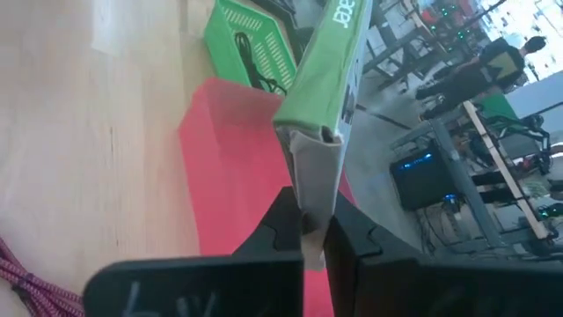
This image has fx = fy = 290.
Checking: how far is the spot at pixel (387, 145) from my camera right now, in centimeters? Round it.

It's about 306 cm away.

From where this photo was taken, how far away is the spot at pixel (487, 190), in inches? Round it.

It's about 105 in away.

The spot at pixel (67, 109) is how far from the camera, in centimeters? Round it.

Its depth is about 23 cm.

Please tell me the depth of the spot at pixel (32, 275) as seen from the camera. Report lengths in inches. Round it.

Close to 7 in.

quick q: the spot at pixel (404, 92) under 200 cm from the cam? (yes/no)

no

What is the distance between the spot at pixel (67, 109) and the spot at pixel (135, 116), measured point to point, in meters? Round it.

Just about 0.05 m.

